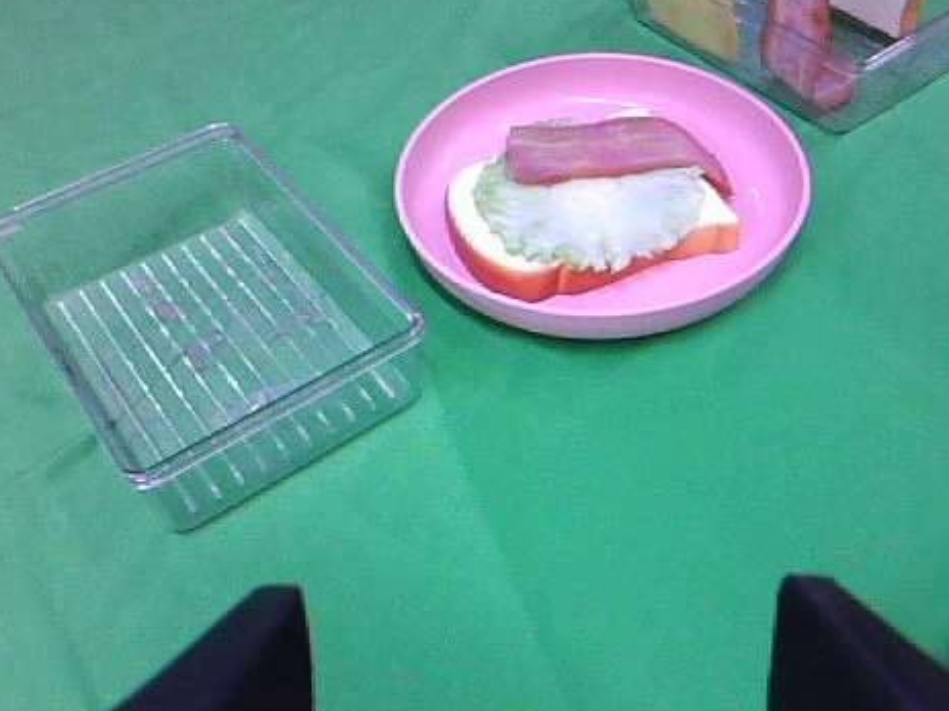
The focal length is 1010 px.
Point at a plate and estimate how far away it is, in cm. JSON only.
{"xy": [583, 87], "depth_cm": 58.6}
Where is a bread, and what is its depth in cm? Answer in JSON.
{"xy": [509, 275], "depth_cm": 48.9}
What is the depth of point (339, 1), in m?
0.702
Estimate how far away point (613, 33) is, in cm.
66.0
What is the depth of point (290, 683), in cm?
11.0
